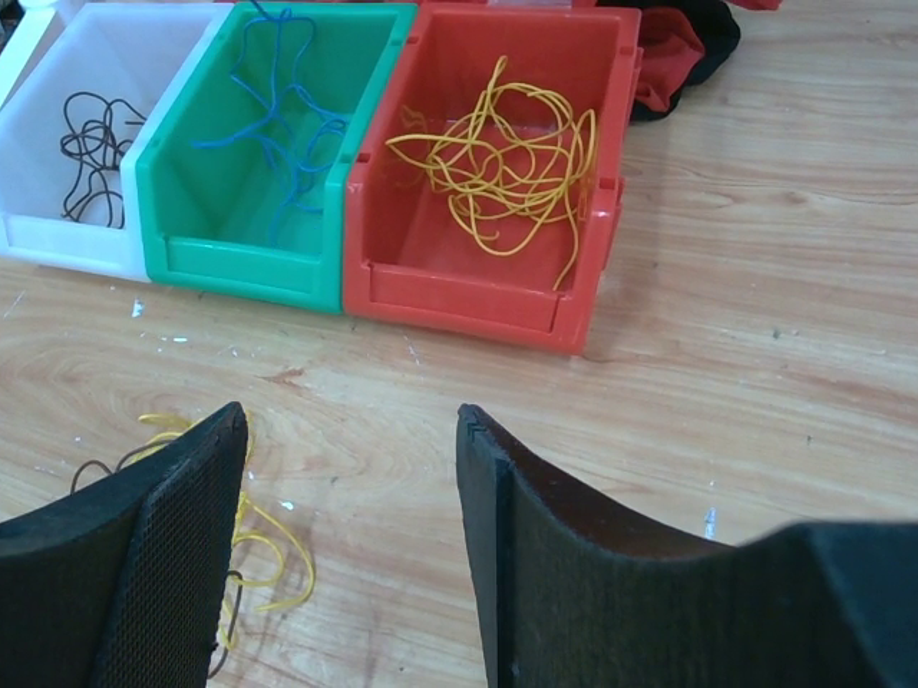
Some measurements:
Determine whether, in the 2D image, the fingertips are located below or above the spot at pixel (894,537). above
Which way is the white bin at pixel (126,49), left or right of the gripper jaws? left
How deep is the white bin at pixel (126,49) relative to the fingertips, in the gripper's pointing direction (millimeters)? 358 millimeters
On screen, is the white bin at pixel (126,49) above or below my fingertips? above
